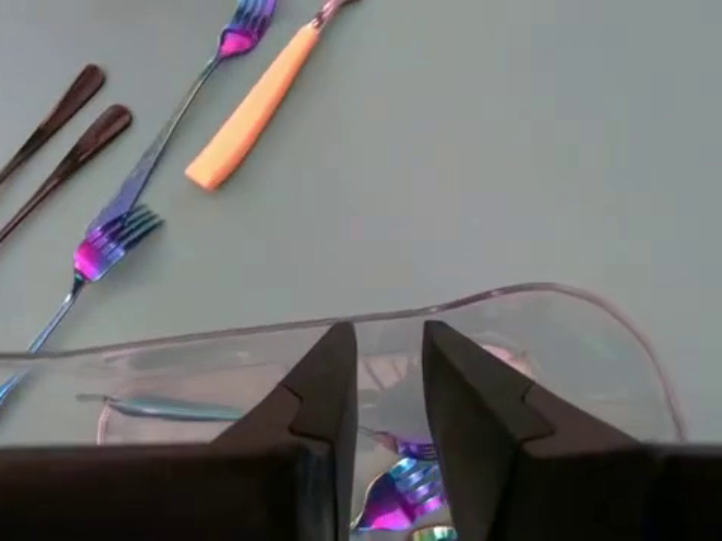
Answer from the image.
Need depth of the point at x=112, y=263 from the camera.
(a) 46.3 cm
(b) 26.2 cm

b

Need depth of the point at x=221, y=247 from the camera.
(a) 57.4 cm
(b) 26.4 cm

b

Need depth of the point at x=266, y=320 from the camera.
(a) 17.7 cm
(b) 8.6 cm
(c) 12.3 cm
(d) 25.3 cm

d

